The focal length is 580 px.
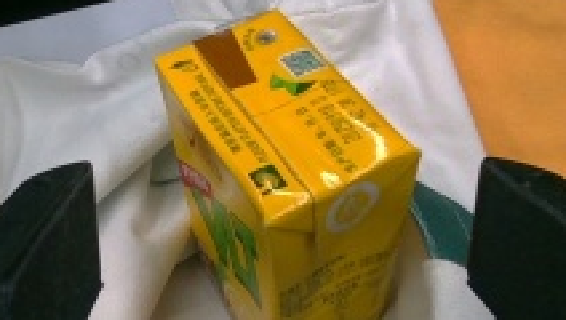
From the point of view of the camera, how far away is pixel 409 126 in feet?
0.608

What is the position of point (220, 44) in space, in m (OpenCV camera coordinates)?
(-0.017, -0.031, 0.155)

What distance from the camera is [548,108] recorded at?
19.8 centimetres

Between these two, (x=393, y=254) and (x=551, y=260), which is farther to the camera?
(x=393, y=254)

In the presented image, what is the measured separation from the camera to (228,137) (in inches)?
5.27

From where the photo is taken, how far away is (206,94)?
14.3 centimetres

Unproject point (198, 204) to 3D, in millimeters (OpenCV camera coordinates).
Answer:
(-27, 14, 185)

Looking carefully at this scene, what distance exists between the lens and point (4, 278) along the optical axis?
6.2 cm

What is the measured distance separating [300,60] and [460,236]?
5.9 centimetres

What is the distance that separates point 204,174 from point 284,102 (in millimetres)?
32

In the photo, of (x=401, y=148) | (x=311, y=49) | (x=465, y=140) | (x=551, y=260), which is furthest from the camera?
(x=465, y=140)

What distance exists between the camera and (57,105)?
224 mm

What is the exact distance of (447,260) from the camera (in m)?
0.134

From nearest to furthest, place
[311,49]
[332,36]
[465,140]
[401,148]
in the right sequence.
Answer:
[401,148] < [311,49] < [465,140] < [332,36]

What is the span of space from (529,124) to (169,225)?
0.420ft

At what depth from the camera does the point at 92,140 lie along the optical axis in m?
0.203

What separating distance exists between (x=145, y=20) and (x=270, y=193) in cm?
25.9

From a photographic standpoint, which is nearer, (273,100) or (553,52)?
(273,100)

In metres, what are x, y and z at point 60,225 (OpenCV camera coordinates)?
(-0.031, 0.009, 0.078)

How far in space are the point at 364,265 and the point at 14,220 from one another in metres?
0.100

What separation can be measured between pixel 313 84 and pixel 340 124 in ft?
0.047

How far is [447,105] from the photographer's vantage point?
188 mm

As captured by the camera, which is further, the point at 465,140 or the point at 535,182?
the point at 465,140
